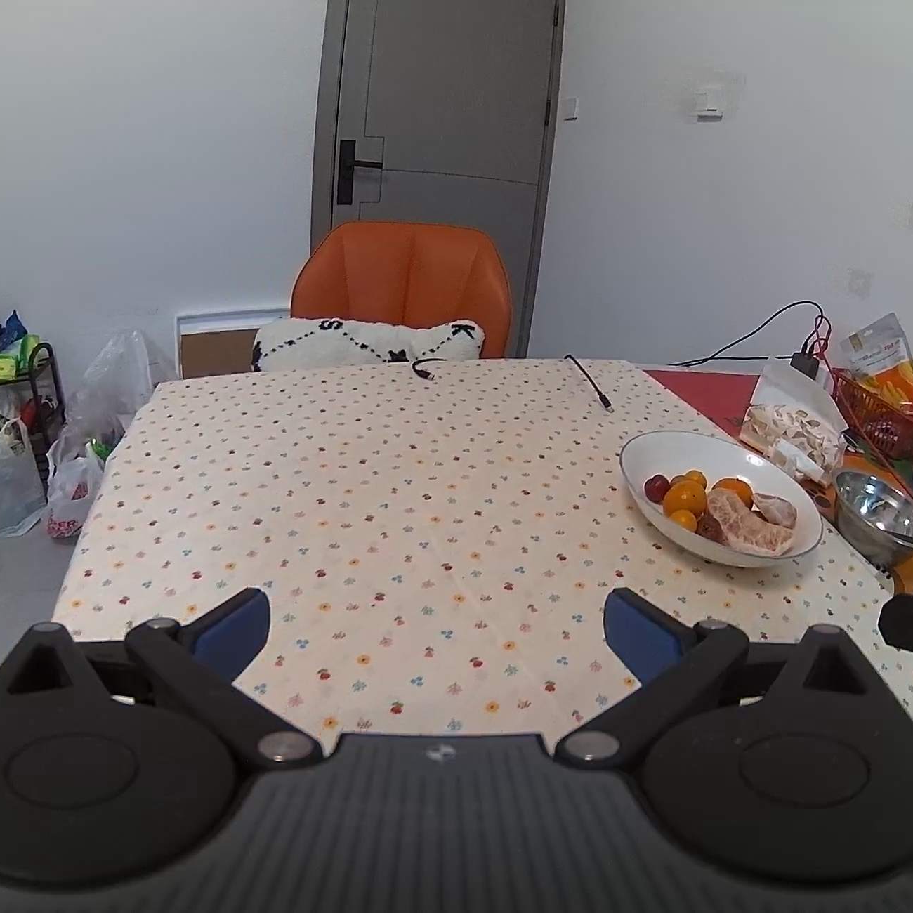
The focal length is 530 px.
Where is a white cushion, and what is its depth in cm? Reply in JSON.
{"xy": [290, 340], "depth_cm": 99.8}
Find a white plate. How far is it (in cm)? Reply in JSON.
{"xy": [668, 454], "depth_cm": 49.3}
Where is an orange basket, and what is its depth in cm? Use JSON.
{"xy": [856, 407], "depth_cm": 69.8}
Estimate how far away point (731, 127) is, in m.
0.933
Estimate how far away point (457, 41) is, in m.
1.389
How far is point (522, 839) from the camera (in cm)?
4.4
